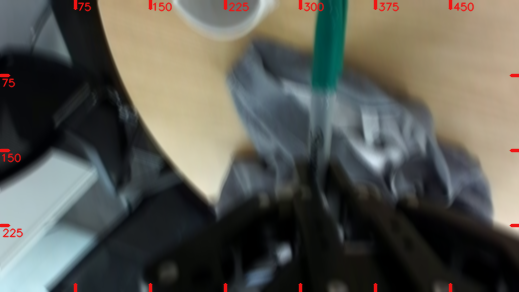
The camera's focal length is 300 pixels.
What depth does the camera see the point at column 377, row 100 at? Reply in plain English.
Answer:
The estimated depth of the point at column 377, row 100 from the camera is 31.9 centimeters.
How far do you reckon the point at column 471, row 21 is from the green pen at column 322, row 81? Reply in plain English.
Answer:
From the point at column 471, row 21 to the green pen at column 322, row 81 it is 23.8 centimeters.
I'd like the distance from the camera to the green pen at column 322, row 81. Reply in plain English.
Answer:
From where the picture was taken, the green pen at column 322, row 81 is about 14.4 centimeters away.
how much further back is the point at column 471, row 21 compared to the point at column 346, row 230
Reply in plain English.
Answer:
From the camera, the point at column 471, row 21 is more distant than the point at column 346, row 230 by 15.2 centimeters.
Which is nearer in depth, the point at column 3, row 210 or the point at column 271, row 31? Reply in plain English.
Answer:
Weighing the point at column 3, row 210 against the point at column 271, row 31 for camera distance, the nearer is the point at column 271, row 31.
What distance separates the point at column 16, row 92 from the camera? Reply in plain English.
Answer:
In camera coordinates, the point at column 16, row 92 has a depth of 97.6 centimeters.
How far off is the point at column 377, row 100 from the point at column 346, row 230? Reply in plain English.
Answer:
The estimated distance from the point at column 377, row 100 to the point at column 346, row 230 is 22.2 centimeters.
